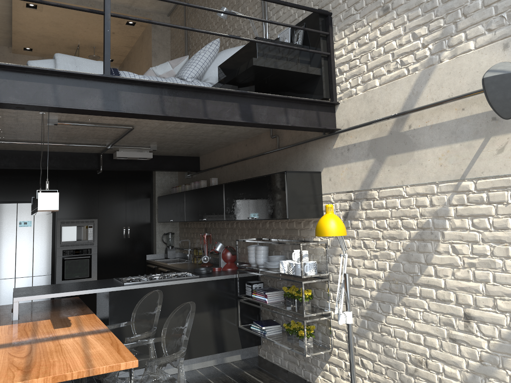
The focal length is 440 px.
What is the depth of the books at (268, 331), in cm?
446.6
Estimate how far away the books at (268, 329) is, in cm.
447.1
